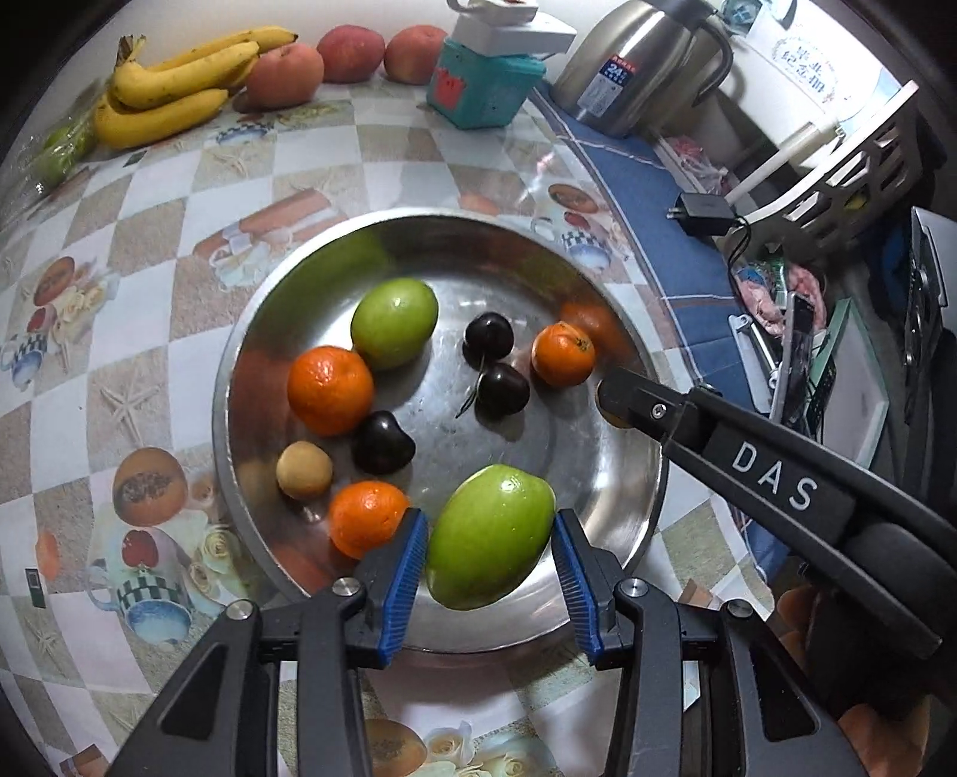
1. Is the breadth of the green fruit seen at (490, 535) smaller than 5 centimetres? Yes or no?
yes
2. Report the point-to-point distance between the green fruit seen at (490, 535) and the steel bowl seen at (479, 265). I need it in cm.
16.9 centimetres
